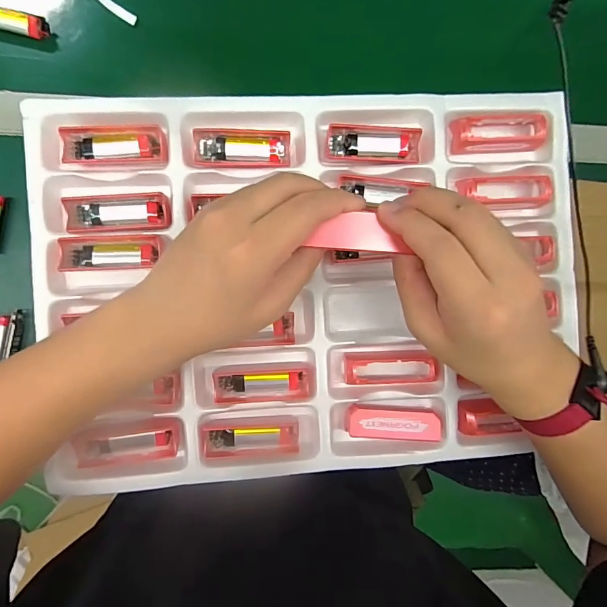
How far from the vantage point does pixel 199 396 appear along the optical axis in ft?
1.129

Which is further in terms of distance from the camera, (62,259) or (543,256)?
(543,256)

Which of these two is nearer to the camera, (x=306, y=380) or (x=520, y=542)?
(x=306, y=380)

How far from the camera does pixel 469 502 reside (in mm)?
1347

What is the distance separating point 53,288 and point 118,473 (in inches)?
6.27

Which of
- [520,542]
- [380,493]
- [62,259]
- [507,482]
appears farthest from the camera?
[520,542]

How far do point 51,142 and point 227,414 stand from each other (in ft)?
0.862

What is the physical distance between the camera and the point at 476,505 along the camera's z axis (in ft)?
4.364

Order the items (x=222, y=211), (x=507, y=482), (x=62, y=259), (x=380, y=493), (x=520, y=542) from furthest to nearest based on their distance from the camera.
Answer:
(x=520, y=542), (x=507, y=482), (x=380, y=493), (x=62, y=259), (x=222, y=211)

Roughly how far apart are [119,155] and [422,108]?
0.258 metres

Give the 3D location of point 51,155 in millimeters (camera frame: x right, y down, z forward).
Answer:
(-203, -119, 330)

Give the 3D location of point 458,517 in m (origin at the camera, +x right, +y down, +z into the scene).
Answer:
(0.514, 0.708, 1.361)

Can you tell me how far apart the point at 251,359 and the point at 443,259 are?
0.198m

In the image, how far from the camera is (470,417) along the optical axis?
1.172ft

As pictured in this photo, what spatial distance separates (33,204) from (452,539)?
4.967 feet

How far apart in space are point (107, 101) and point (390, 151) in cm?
23.6

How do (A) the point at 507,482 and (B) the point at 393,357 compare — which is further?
(A) the point at 507,482

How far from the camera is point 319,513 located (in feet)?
1.228

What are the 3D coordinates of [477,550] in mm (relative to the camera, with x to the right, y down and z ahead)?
(557, 791, 1315)

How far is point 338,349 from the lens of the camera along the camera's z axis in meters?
0.368

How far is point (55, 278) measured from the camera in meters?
0.335

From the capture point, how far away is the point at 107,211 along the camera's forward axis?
1.096ft

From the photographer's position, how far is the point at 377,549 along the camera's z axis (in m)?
0.352
